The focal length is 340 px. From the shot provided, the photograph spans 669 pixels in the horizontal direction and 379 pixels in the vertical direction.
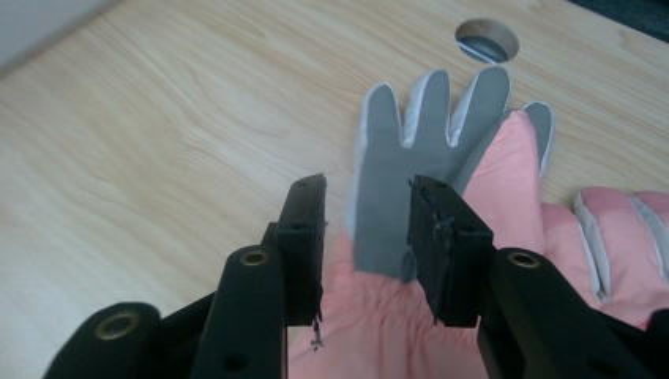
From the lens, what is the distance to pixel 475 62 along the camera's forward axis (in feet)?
0.846

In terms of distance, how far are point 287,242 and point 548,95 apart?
25.0 centimetres

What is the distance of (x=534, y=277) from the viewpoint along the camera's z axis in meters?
0.064

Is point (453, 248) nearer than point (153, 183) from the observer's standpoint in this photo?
Yes

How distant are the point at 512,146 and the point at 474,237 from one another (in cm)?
10.8

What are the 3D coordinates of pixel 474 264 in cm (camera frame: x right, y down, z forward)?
(3.1, 1.6, 7.5)

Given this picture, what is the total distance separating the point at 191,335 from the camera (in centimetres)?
6.4

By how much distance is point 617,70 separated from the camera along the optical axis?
0.257 metres

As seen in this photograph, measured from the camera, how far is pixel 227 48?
26.0cm

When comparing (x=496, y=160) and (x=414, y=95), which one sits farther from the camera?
(x=414, y=95)

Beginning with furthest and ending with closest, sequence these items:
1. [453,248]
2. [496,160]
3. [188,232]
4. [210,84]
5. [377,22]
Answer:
[377,22] > [210,84] > [188,232] > [496,160] > [453,248]

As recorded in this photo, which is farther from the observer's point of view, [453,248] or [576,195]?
[576,195]

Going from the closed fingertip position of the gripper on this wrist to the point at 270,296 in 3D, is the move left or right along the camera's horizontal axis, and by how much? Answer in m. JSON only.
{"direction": "left", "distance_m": 0.020}

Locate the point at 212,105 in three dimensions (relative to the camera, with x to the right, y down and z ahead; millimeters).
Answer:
(-84, -58, 237)

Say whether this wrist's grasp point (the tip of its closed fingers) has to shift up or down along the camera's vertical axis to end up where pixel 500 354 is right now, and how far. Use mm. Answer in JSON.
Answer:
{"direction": "down", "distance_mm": 25}

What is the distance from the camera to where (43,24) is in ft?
0.812

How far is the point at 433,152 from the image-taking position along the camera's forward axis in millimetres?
188

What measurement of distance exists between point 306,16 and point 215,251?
0.199 m

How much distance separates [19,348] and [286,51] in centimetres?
23.7

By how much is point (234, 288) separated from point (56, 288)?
0.183m

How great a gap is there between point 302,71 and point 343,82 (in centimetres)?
3.2

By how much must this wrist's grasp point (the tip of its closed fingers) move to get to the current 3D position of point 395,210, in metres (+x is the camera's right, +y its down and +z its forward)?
(0.021, 0.004, 0.055)

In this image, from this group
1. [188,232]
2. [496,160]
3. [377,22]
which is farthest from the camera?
[377,22]

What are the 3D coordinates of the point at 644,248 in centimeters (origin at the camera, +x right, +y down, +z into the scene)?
(14.5, 2.8, 15.9)

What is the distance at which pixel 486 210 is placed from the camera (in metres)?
0.156

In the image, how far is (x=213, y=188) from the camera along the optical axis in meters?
0.210

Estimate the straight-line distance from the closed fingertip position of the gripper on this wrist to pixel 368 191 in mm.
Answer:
64
